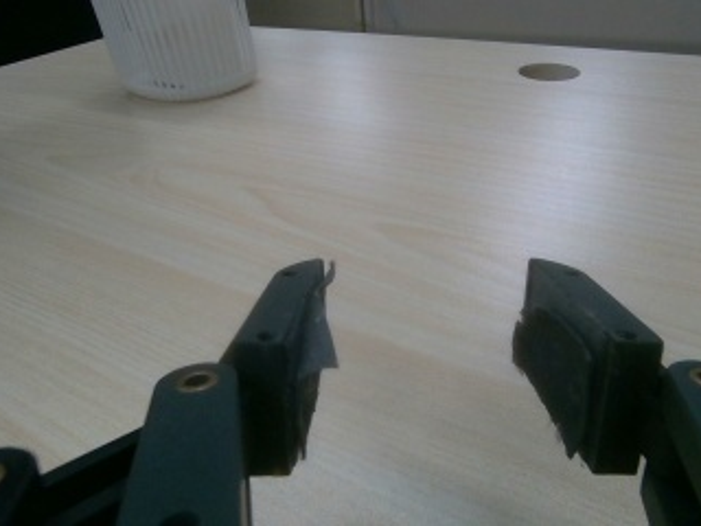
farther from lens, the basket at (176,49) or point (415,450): the basket at (176,49)
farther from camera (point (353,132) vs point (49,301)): point (353,132)
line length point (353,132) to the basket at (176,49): 15.2 cm
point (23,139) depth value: 40.2 cm
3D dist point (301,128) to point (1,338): 23.2 cm
